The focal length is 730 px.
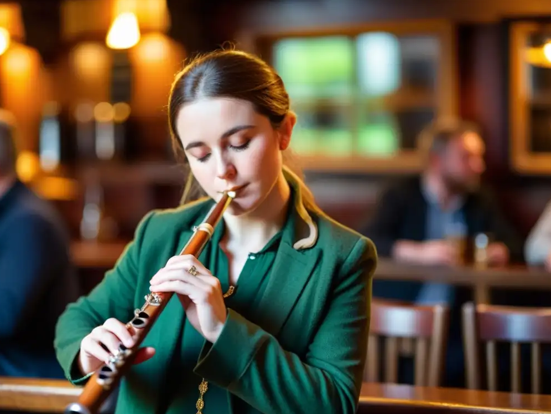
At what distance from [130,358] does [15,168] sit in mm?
1742

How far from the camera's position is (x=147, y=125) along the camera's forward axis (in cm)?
624

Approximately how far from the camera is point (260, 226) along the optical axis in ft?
4.62

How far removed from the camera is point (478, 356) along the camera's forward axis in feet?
6.65

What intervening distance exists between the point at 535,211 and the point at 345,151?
60.0 inches

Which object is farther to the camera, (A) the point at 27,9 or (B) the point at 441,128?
(A) the point at 27,9

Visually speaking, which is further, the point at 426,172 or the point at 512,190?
the point at 512,190

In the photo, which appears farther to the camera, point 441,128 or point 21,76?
point 21,76

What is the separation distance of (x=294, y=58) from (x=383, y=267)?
2.84 meters

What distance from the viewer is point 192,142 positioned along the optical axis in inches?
50.6

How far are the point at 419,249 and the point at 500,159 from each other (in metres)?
1.81

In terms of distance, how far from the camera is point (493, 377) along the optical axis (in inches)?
80.3

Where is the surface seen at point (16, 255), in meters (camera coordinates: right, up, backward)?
(-0.83, -0.16, -2.33)

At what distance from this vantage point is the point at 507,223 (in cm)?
439

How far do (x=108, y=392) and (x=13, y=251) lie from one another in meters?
1.44

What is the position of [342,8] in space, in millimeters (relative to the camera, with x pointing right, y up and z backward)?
(500, 1489, -5456)

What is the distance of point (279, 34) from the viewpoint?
564cm

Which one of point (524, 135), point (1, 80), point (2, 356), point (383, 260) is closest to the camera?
point (2, 356)

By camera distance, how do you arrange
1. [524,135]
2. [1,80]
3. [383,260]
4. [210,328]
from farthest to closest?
1. [1,80]
2. [524,135]
3. [383,260]
4. [210,328]

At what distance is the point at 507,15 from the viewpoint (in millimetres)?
5113

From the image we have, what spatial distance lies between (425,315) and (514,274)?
1.48m

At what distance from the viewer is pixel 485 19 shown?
5.21 metres

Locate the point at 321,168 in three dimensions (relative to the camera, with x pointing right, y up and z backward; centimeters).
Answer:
(36, 30, -564)
